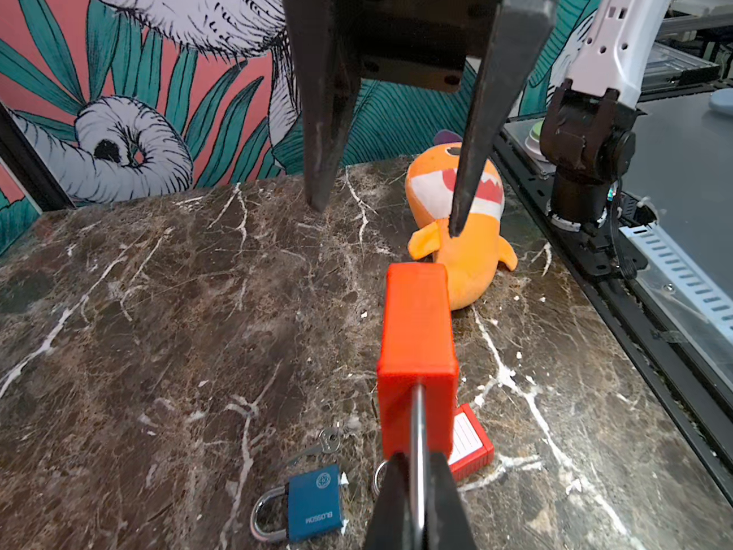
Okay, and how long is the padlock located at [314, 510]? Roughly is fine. I make the padlock located at [314, 510] about 7 centimetres.
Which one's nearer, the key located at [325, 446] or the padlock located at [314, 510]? The padlock, it seems.
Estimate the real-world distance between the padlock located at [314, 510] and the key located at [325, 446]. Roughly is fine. Approximately 5 centimetres.
